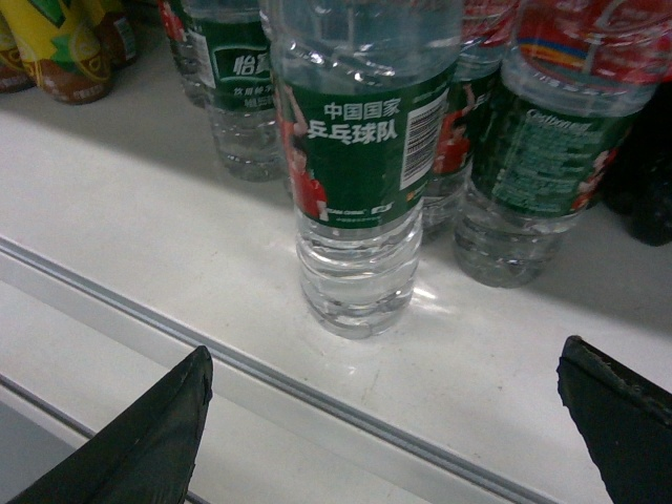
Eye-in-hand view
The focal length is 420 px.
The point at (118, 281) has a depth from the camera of 26 centimeters.
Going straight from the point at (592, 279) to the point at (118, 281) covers 30 centimeters.
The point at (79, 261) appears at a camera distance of 27 centimeters.
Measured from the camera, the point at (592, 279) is 26 centimeters away.
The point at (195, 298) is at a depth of 25 centimeters.
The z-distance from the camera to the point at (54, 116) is 38 centimeters.
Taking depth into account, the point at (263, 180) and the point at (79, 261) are 14 centimeters apart.
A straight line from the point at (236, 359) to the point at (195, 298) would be 5 centimeters long.
